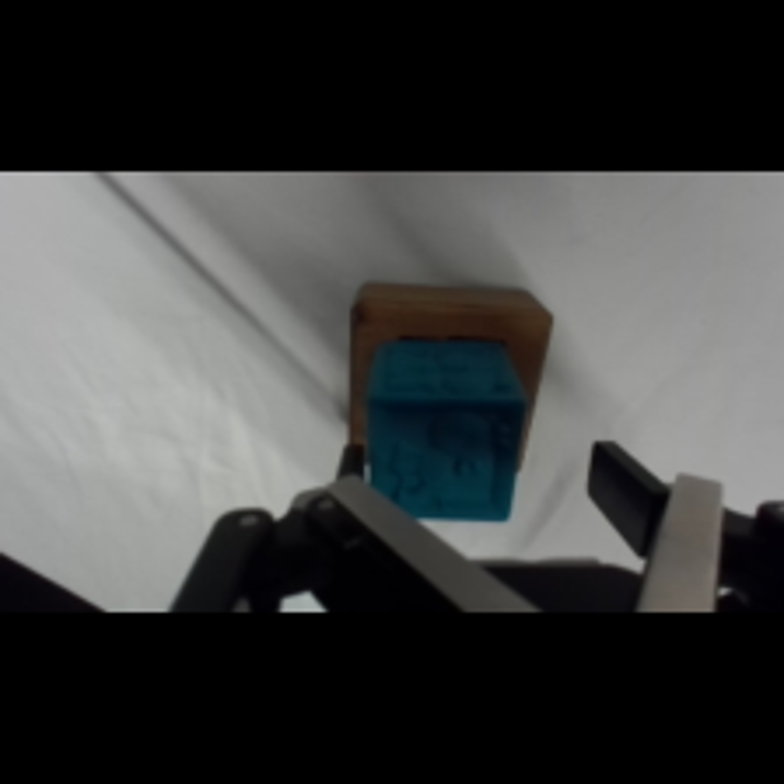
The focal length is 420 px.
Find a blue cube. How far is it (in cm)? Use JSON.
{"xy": [446, 418], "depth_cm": 13.9}
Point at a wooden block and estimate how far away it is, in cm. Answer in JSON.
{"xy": [383, 313], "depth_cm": 18.0}
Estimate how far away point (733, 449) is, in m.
0.25
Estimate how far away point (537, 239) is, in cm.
20.0
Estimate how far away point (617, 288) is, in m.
0.21
